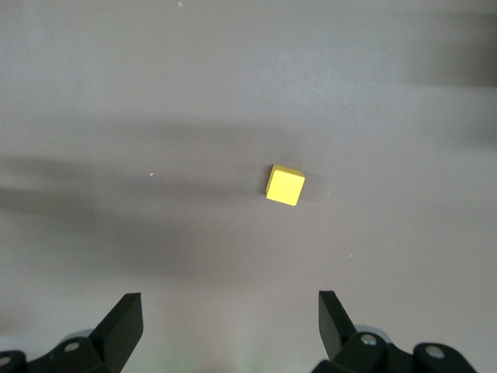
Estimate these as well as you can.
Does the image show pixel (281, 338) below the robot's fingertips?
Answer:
yes
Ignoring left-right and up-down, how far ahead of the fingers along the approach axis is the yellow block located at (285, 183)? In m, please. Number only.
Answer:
0.316
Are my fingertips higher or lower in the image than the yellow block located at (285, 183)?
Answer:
lower
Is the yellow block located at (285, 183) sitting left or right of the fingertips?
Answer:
right
